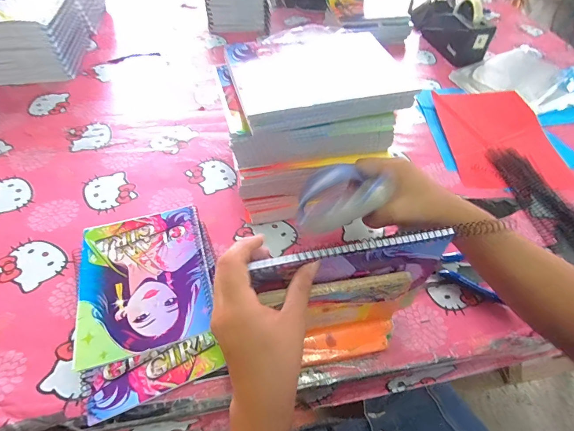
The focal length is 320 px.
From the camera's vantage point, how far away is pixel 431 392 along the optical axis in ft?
1.698

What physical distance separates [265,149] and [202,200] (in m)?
0.190

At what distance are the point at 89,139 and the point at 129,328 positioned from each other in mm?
414

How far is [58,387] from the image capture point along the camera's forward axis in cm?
35.0

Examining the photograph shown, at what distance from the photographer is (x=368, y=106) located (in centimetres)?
35.4

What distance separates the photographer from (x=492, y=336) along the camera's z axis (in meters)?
0.368

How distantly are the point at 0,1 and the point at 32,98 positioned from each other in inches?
8.89

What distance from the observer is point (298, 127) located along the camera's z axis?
0.362 meters

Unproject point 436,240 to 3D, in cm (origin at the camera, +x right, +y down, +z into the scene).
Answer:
(13.8, 2.3, 28.3)

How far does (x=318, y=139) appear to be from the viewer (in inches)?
14.92

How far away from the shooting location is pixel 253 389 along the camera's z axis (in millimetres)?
221

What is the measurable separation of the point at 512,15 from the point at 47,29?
1275mm

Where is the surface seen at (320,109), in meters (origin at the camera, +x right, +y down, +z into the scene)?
(0.037, -0.114, 0.345)

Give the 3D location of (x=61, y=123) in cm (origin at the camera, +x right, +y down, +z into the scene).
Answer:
(-43.2, -17.6, 64.7)

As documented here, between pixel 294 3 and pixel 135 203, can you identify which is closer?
pixel 135 203

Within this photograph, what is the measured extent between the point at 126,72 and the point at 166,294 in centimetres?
60.5

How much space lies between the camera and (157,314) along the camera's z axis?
37.6 cm

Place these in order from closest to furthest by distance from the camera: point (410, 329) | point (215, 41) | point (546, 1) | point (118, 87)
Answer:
point (410, 329) → point (118, 87) → point (215, 41) → point (546, 1)

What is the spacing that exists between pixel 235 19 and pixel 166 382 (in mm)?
893

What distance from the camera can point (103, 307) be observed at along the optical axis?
37.9 centimetres

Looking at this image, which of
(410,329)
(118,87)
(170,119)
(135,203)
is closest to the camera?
(410,329)

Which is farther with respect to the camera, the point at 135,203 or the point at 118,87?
the point at 118,87
